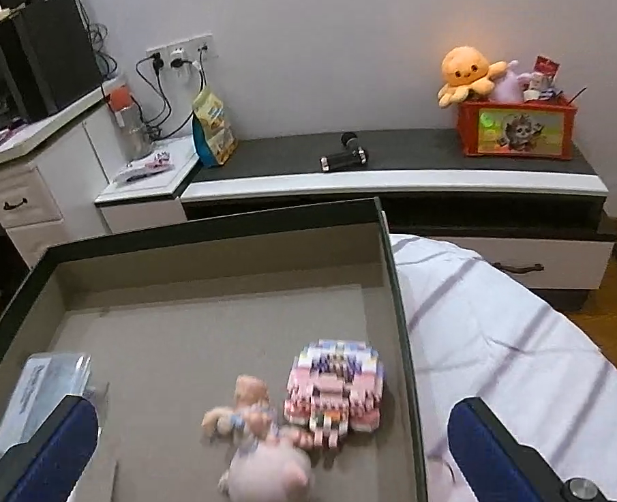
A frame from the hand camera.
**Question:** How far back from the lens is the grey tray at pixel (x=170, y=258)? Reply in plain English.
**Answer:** About 12.2 inches.

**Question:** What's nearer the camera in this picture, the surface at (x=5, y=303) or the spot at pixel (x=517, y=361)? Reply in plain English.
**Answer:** The spot at pixel (x=517, y=361) sits closer.

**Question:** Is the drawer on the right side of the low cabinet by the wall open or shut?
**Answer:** It is shut

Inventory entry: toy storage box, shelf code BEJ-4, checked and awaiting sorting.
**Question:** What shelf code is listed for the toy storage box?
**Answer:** The shelf code listed is BEJ-4.

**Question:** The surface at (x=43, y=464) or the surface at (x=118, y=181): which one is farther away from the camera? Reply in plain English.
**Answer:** The surface at (x=118, y=181) lies farther out.

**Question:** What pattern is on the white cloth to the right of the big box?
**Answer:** Grey stripes

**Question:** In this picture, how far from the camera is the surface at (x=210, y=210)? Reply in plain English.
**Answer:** Looks like 44.8 inches.

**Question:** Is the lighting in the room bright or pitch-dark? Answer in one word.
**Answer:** Bright

